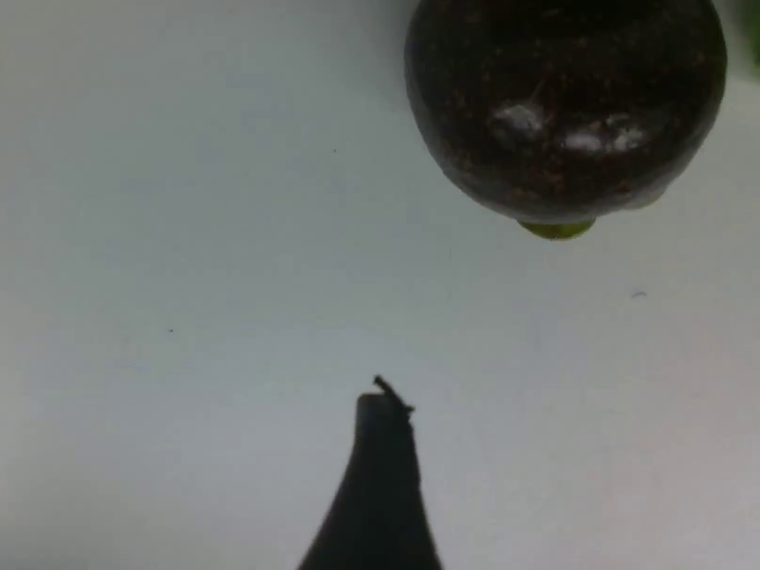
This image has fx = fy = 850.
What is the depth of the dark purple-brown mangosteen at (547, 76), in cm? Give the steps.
Physical size: about 6.3 cm
Edges: (417, 122), (717, 17)
Apparent size = sqrt((717 - 417)^2 + (122 - 17)^2) = 318 px
Distance from the camera = focal length * physical size / apparent size = 850 * 6.3 / 318 = 16.8 cm
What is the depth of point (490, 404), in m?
0.235
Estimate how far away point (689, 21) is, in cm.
16.6
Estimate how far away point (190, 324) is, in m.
0.224
